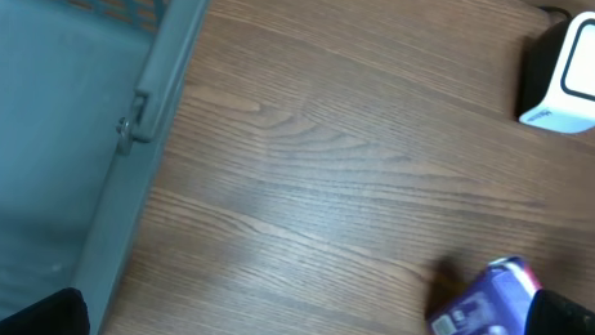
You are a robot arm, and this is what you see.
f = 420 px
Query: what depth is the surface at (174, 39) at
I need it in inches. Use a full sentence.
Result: The range from the camera to the surface at (174, 39) is 7.2 in.
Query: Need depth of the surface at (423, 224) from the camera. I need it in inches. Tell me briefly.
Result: The depth of the surface at (423, 224) is 19.3 in.
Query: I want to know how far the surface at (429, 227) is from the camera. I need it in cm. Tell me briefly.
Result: The surface at (429, 227) is at a depth of 49.1 cm.
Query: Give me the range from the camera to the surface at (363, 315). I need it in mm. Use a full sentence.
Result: The distance from the camera to the surface at (363, 315) is 465 mm.
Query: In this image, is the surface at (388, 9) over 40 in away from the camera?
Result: No
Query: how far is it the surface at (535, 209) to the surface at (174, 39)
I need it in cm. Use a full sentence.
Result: The actual distance between the surface at (535, 209) and the surface at (174, 39) is close to 49.7 cm.
